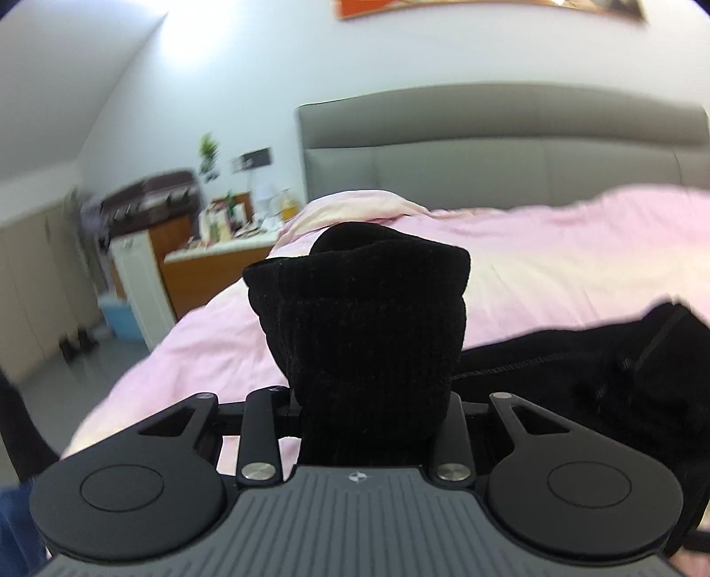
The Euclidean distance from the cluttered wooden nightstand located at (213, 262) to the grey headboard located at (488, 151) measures 1143 mm.
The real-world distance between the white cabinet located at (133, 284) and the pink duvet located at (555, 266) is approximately 1835 mm.
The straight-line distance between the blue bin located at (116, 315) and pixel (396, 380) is 2391 mm.
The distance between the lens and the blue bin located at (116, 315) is 1800 mm.
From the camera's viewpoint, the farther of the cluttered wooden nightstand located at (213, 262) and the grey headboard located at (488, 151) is the cluttered wooden nightstand.
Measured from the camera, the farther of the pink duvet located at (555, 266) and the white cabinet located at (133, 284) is the white cabinet.
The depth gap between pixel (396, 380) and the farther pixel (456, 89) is 922 mm.
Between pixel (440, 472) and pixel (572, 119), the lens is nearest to pixel (440, 472).
